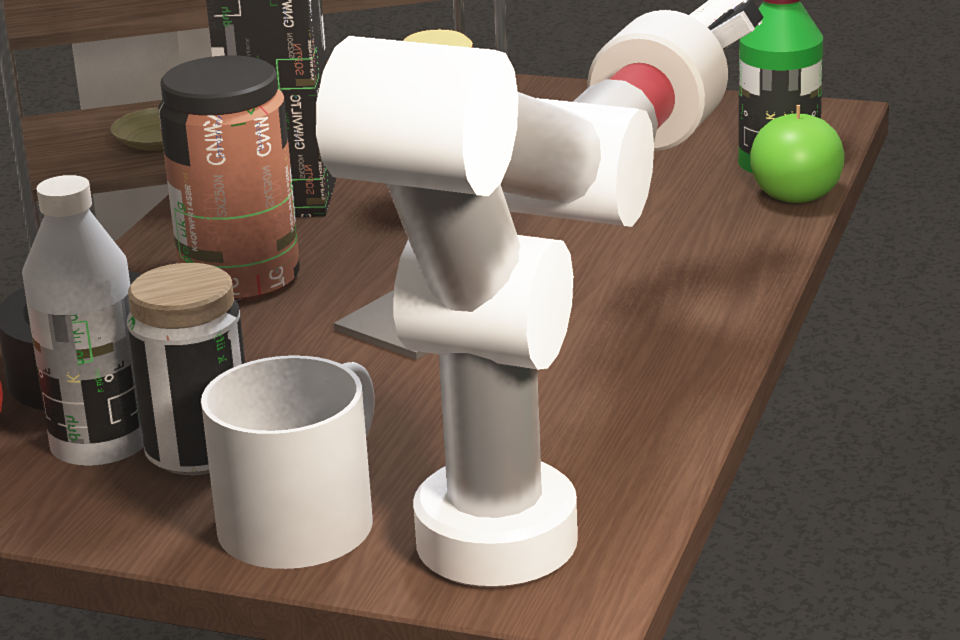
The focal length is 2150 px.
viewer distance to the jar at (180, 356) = 4.0ft
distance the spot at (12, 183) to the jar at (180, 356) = 9.8ft
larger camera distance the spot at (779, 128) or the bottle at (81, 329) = The spot at (779, 128)
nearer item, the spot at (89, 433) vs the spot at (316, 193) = The spot at (89, 433)
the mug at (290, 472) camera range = 3.8ft
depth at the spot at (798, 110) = 5.1ft
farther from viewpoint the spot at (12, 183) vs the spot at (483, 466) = The spot at (12, 183)
